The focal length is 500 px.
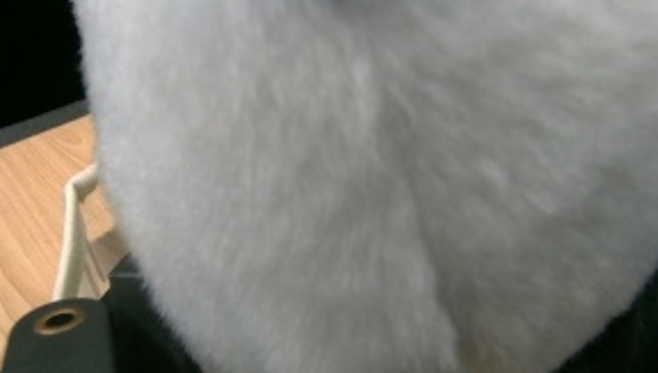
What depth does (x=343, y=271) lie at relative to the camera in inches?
1.96

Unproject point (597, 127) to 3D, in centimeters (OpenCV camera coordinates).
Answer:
(2.5, -0.6, 4.6)

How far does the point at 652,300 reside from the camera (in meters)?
0.07

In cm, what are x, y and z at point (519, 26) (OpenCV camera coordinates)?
(1.7, -1.4, 4.3)

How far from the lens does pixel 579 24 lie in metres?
0.04

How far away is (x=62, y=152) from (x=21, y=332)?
491 mm

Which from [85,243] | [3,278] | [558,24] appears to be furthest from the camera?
[3,278]

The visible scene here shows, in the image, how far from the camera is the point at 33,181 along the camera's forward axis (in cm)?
46.6

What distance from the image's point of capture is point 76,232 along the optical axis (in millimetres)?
156

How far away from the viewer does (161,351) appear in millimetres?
75

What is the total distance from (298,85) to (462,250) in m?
0.02

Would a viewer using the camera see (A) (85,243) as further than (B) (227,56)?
Yes

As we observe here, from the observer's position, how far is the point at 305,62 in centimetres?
4.4

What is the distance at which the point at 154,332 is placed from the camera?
0.07 metres

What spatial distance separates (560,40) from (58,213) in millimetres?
474

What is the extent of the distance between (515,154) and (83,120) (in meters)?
0.57

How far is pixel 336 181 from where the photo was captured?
47 mm

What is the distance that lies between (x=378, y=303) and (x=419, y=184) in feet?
0.04

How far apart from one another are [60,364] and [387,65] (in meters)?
0.05

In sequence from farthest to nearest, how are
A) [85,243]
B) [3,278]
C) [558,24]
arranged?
[3,278], [85,243], [558,24]

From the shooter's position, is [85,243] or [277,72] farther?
[85,243]

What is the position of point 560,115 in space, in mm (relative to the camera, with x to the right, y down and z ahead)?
(21, -7, 45)
